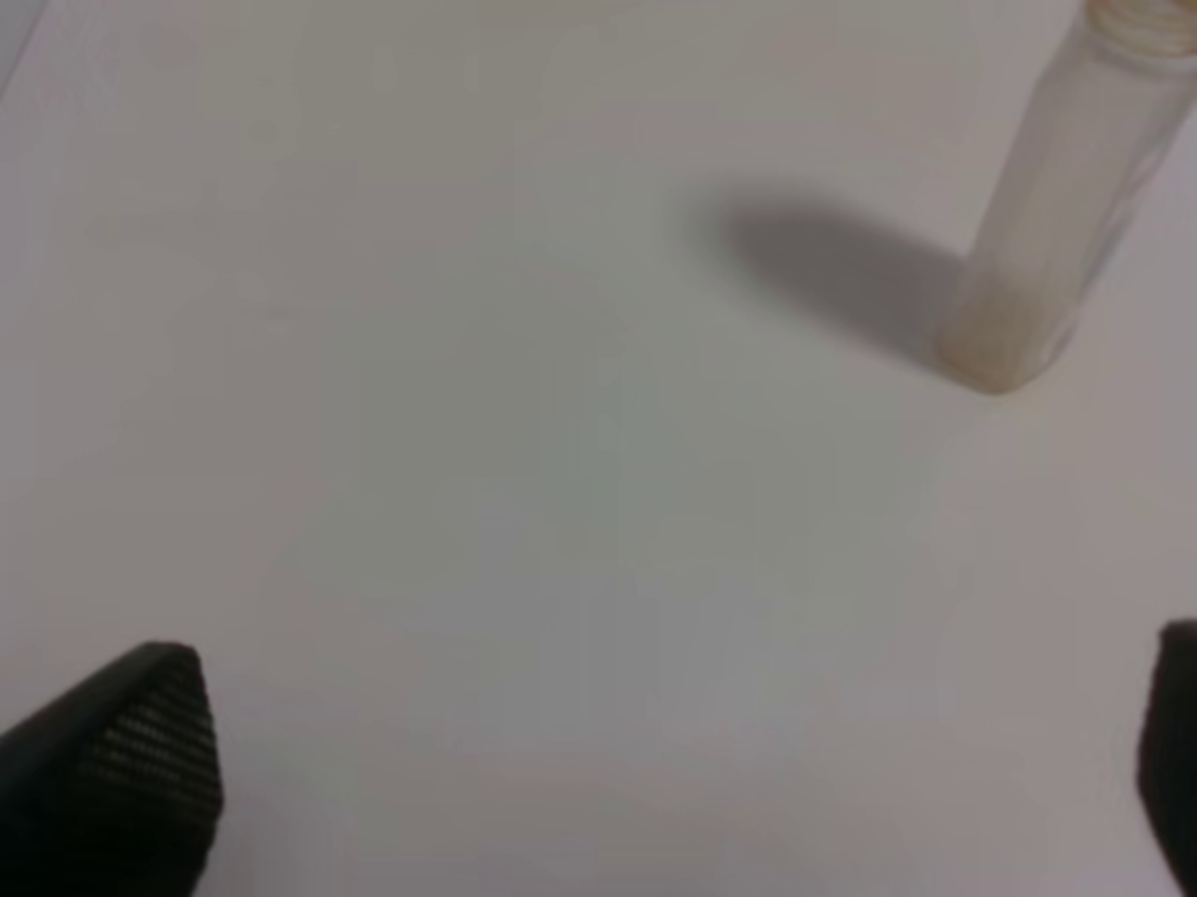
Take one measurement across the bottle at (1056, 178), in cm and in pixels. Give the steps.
Actual size ≈ 4.1 cm
Edge pixels: (1010, 153), (1130, 218)
Size in pixels = √((1130 − 1010)² + (218 − 153)²) = 136 px
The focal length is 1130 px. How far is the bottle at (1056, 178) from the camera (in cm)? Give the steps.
Depth = focal length × actual size ÷ size in pixels = 1130 × 4.1 ÷ 136 = 34.1 cm
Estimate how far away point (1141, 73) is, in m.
0.300
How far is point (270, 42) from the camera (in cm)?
52.8
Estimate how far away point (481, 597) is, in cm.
33.5
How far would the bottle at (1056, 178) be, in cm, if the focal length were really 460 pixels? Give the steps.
Depth = focal length × actual size ÷ size in pixels = 460 × 4.1 ÷ 136 = 13.9 cm
